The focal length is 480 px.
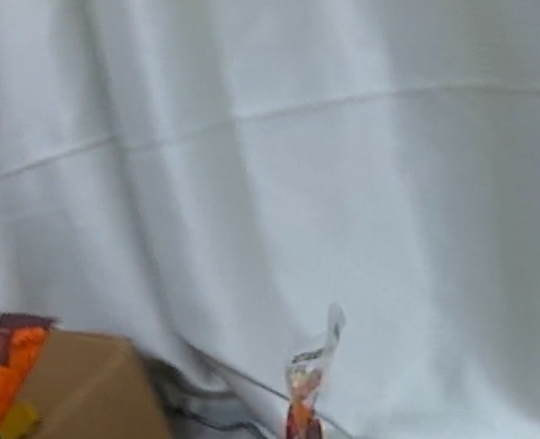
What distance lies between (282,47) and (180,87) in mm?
71

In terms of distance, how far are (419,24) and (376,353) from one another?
0.828 ft

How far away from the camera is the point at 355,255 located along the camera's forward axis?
13.67 inches

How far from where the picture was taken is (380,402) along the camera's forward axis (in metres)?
0.380

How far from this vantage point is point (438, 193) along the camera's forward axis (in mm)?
319

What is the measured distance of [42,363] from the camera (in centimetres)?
42.1

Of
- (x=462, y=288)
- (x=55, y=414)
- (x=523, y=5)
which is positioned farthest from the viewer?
(x=462, y=288)

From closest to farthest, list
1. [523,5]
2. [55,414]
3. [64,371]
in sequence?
[523,5], [55,414], [64,371]

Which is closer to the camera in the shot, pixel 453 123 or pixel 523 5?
pixel 523 5

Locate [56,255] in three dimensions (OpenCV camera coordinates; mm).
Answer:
(-171, 21, 359)

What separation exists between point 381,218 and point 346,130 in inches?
2.67

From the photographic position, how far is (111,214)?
1.145ft

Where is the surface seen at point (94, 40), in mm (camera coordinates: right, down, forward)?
(-123, -132, 308)

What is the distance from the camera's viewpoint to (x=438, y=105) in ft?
0.986

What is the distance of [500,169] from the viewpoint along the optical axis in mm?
288

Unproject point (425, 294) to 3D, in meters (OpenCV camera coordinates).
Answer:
(0.117, 0.054, 0.345)

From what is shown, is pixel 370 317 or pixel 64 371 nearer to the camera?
pixel 370 317

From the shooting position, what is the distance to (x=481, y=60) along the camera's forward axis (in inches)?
10.45

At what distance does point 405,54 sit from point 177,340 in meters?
0.294

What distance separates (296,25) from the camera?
302 mm

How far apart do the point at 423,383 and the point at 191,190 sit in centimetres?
24.0

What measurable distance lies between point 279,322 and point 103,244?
15.0 cm
